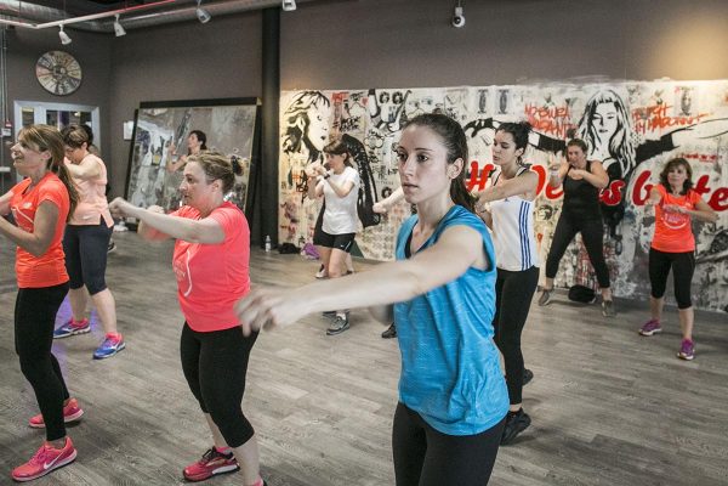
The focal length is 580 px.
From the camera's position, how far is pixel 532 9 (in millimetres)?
6137

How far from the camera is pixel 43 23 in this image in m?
8.85

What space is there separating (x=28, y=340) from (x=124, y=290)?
3446 mm

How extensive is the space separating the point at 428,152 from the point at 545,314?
13.8ft

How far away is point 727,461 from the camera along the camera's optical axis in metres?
2.77

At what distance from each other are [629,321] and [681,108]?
205 centimetres

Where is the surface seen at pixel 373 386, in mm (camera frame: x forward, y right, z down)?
(3574, 56, 881)

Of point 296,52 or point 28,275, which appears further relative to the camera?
point 296,52

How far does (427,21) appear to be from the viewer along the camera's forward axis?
22.5 ft

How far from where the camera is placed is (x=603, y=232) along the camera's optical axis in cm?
584

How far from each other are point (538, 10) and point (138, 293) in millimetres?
4987

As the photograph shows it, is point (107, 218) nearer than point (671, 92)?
Yes

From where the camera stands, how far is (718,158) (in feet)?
17.4

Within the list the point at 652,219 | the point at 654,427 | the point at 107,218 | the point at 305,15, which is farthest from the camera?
the point at 305,15

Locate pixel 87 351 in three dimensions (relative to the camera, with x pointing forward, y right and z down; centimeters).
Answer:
(409, -194, 76)

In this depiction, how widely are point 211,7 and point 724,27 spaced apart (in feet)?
20.0

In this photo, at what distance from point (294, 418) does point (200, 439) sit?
500mm

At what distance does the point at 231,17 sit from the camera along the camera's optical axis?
28.4 feet

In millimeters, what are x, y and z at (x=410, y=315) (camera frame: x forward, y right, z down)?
(1405, 113, 174)

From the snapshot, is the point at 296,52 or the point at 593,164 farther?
the point at 296,52

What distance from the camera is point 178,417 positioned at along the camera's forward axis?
122 inches

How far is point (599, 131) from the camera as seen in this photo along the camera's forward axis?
581cm

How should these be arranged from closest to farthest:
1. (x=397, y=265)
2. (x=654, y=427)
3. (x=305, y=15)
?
(x=397, y=265) → (x=654, y=427) → (x=305, y=15)
